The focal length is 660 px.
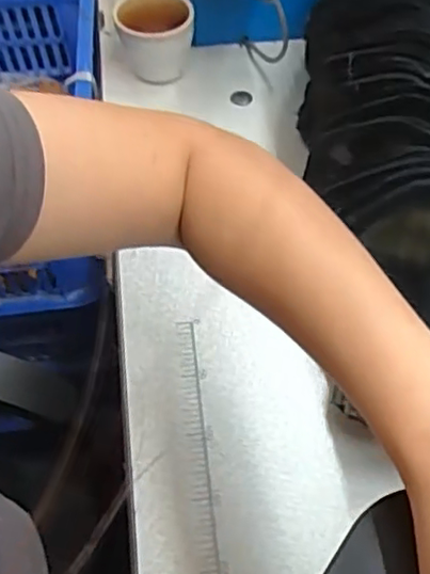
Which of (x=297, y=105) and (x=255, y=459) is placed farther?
(x=297, y=105)

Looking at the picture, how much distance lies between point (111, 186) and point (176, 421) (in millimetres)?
216

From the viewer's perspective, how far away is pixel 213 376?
523 mm

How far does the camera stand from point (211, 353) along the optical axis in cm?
53.6

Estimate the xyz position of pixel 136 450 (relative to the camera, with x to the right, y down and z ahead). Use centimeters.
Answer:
(-5.7, 12.1, 48.5)

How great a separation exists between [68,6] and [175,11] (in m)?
0.213

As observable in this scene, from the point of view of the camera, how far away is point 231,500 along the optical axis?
0.460 m

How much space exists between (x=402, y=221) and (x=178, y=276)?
21.4 cm

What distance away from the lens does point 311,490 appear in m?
0.462

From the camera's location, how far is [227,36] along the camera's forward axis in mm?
770

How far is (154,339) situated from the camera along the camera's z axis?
54.3 centimetres

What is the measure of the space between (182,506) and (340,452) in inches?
4.77

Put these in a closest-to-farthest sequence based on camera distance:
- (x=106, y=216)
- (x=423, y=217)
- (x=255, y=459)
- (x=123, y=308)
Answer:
(x=106, y=216) → (x=423, y=217) → (x=255, y=459) → (x=123, y=308)

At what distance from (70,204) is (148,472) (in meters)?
0.218

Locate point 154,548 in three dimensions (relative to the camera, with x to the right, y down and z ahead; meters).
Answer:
(-0.041, 0.179, 0.445)

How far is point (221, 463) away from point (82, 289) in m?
0.302

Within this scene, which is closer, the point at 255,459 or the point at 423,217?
the point at 423,217

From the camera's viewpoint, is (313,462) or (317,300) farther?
(313,462)

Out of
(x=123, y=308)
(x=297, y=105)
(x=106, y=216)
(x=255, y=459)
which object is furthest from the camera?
(x=297, y=105)

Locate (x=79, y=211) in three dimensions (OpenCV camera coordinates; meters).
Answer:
(-0.069, -0.038, 0.353)

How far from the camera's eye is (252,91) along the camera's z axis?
743mm

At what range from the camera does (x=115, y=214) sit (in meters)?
0.356

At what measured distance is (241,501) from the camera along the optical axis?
45.9 cm
